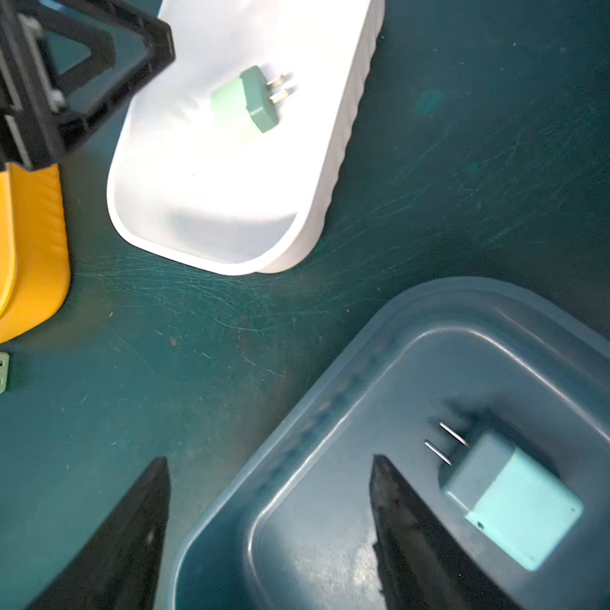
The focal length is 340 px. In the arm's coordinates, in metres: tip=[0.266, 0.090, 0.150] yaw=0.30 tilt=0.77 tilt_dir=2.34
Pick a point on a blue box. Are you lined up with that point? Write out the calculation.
Blue box: pixel (354, 488)
Spot straight below the gripper: (358, 420)
Error right in the picture ≈ -0.005 m
Error up in the picture ≈ -0.039 m
Picture right, in the arm's axes = (cos(yaw), sin(yaw)) = (cos(0.30), sin(0.30)) = (0.955, 0.296)
Picture up, in the arm's axes = (-sin(yaw), cos(yaw)) = (-0.296, 0.955)
Move = error right × picture right + error up × picture up = -0.005 × (0.955, 0.296) + (-0.039) × (-0.296, 0.955) = (0.007, -0.039) m
Goal = tip + move = (0.266, 0.090) + (0.007, -0.039) = (0.273, 0.051) m
Length of the move = √(0.007² + (-0.039)²) = 0.040 m
Lined up (within 0.02 m)? 0.040 ≥ 0.02, so no
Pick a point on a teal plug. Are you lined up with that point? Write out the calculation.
Teal plug: pixel (514, 507)
Spot straight below the gripper: (358, 420)
Error right in the picture ≈ 0.075 m
Error up in the picture ≈ -0.029 m
Picture right, in the arm's axes = (cos(yaw), sin(yaw)) = (cos(0.30), sin(0.30)) = (0.955, 0.296)
Picture up, in the arm's axes = (-sin(yaw), cos(yaw)) = (-0.296, 0.955)
Move = error right × picture right + error up × picture up = 0.075 × (0.955, 0.296) + (-0.029) × (-0.296, 0.955) = (0.080, -0.005) m
Goal = tip + move = (0.266, 0.090) + (0.080, -0.005) = (0.346, 0.085) m
Length of the move = √(0.080² + (-0.005)²) = 0.080 m
Lined up (within 0.02 m)? 0.080 ≥ 0.02, so no
